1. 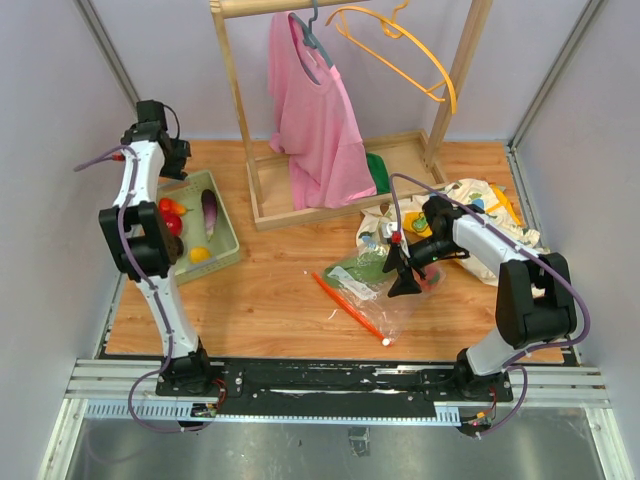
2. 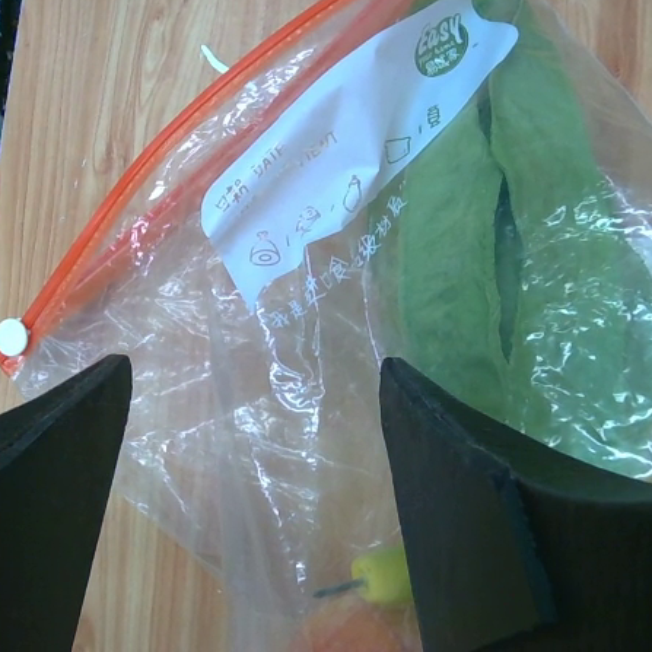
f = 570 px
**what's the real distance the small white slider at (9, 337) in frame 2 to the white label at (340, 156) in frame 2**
Somewhere around 15.4 centimeters.

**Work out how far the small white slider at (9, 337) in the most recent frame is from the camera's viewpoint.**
23.5 centimeters from the camera.

